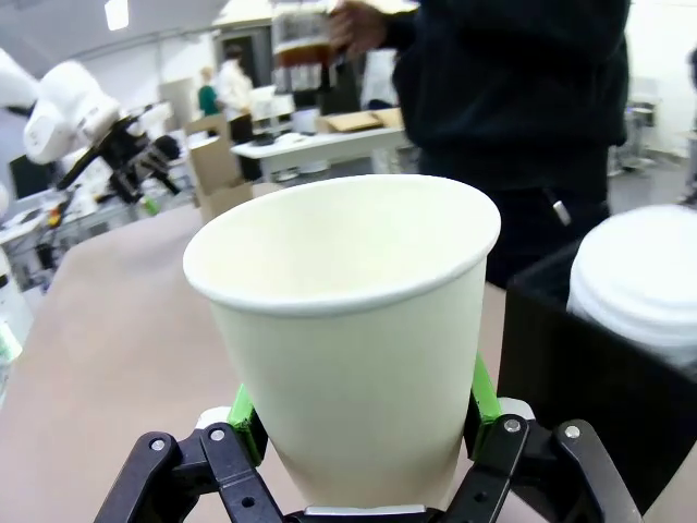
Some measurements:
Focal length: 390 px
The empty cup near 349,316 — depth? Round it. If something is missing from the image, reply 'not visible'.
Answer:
7 cm
